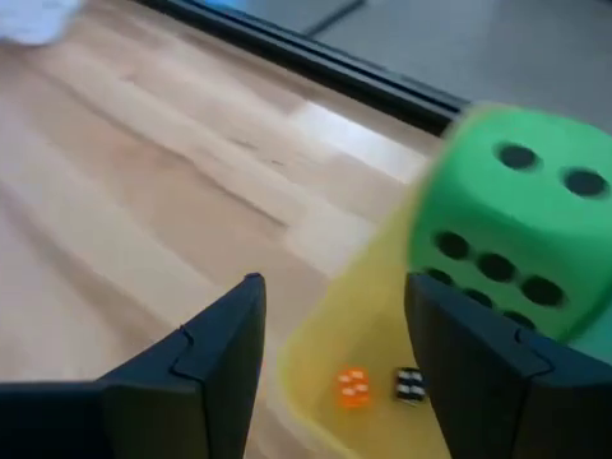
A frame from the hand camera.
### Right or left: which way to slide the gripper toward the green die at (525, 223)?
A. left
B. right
B

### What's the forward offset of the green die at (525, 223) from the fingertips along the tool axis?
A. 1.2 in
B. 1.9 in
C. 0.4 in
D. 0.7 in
B

